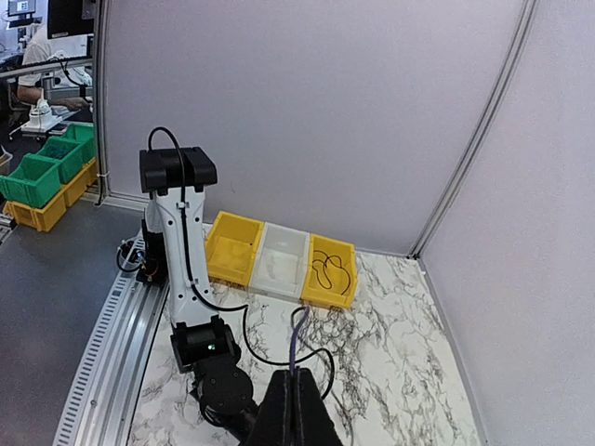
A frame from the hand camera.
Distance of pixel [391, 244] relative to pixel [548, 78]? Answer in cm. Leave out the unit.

70

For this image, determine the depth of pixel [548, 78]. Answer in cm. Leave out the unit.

52

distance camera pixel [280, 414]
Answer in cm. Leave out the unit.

7

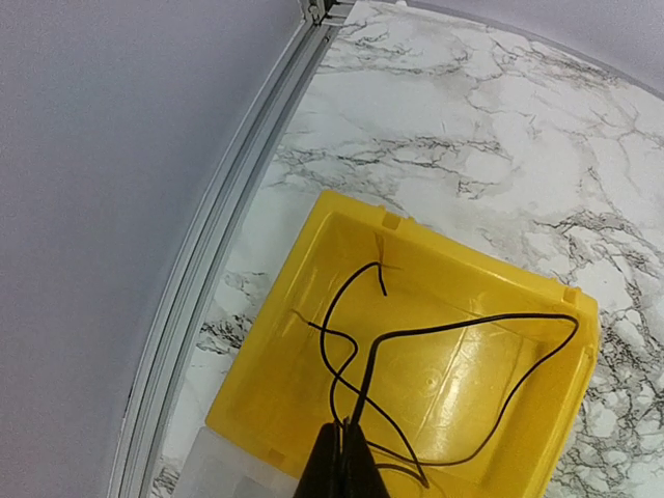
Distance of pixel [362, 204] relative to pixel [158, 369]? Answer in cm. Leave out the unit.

22

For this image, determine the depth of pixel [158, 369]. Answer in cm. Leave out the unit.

25

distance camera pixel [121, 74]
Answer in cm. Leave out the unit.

17

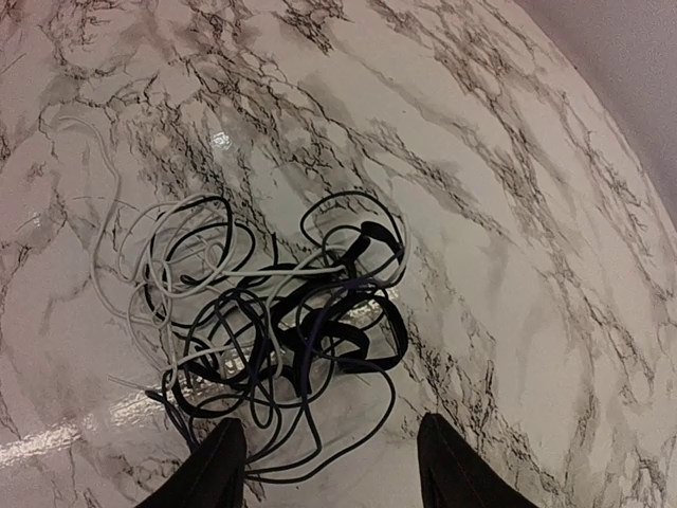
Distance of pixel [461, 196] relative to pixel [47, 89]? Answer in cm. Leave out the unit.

33

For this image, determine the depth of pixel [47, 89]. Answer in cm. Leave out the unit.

21

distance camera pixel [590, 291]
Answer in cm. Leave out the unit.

24

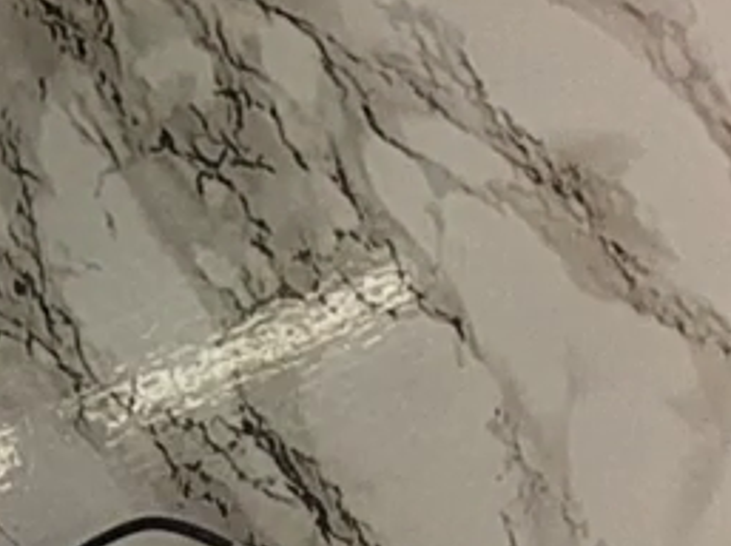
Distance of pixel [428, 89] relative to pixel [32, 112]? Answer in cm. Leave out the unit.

9

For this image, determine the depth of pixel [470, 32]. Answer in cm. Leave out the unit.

24

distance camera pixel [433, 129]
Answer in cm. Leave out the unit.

23

